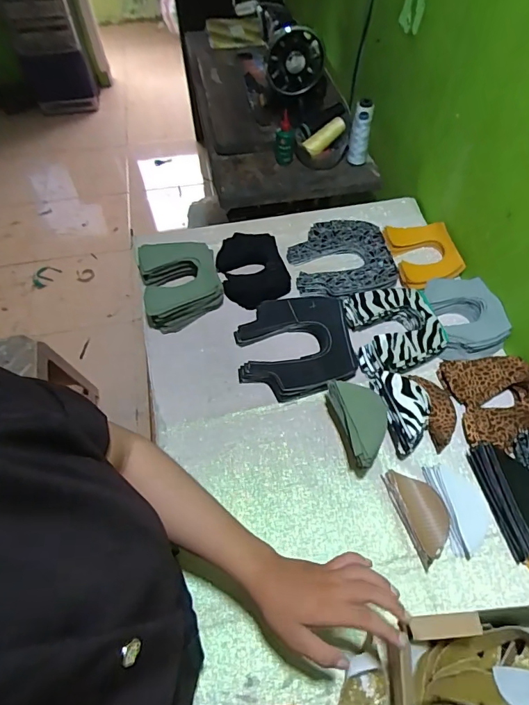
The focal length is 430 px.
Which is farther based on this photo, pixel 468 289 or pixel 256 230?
pixel 256 230

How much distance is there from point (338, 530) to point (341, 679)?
0.528 feet

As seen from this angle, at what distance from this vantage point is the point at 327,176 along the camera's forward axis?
1.000 m

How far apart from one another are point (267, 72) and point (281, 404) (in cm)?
76.3

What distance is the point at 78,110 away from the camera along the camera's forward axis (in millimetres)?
2221

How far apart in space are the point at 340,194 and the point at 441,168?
21.8cm

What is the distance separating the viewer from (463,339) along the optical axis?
70.0 centimetres

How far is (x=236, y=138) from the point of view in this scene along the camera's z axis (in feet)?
3.492

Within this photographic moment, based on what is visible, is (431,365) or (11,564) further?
(431,365)

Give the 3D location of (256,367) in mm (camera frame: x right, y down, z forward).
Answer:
(-12, 25, 704)

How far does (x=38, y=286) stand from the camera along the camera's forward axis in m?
1.723

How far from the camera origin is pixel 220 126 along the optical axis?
3.759 feet

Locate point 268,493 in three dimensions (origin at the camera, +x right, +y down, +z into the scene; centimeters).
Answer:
(0.7, 19.9, 60.8)

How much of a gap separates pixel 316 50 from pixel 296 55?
5.2 centimetres

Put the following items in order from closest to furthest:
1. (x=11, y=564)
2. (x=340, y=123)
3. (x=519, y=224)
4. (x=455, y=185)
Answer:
(x=11, y=564) → (x=519, y=224) → (x=455, y=185) → (x=340, y=123)

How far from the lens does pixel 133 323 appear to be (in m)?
1.676

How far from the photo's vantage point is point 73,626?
23.0 centimetres

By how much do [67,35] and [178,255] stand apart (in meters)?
1.829

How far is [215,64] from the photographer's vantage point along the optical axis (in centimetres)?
123.4

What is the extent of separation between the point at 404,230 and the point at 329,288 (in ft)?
0.746

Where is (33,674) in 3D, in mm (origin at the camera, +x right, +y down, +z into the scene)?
(-108, 150, 206)

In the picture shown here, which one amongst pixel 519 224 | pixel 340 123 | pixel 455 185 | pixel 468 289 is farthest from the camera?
pixel 340 123

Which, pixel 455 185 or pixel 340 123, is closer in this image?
pixel 455 185
